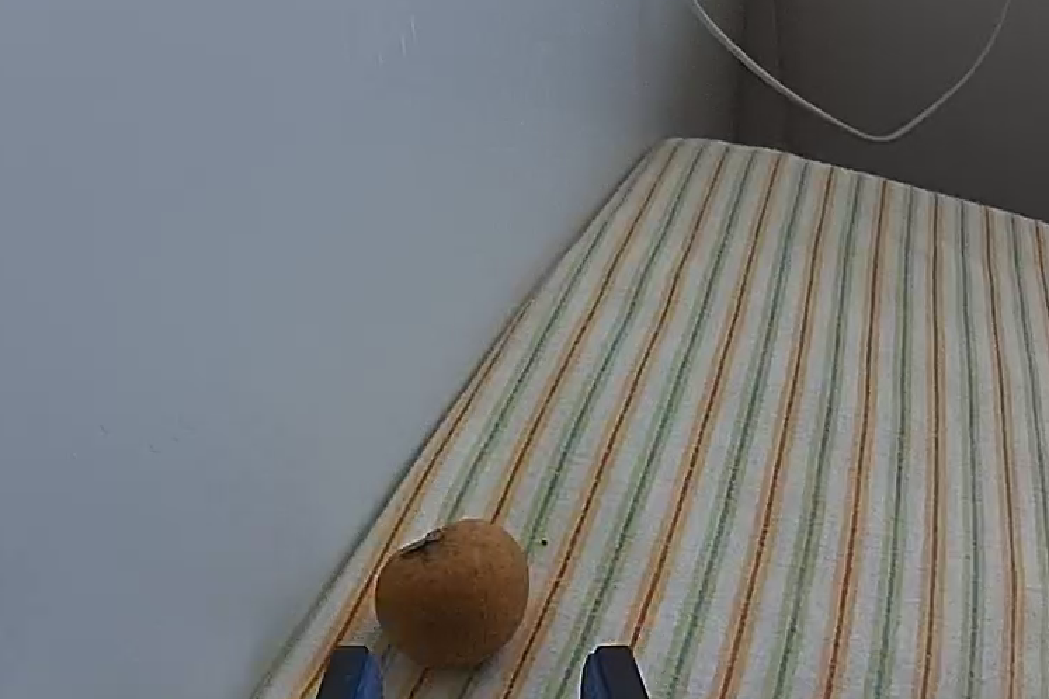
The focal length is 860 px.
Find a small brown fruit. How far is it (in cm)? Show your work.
Location: (447, 595)
Opposite edges: (389, 635), (526, 558)
Size in the image = sqrt((526 - 389)**2 + (635 - 558)**2) = 157 px
Actual size ~ 2.6 cm
Depth = focal length * actual size / size in the image = 860 * 2.6 / 157 = 14.2 cm
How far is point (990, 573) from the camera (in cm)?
14.9
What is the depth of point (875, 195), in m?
0.247
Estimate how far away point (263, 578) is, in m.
0.146
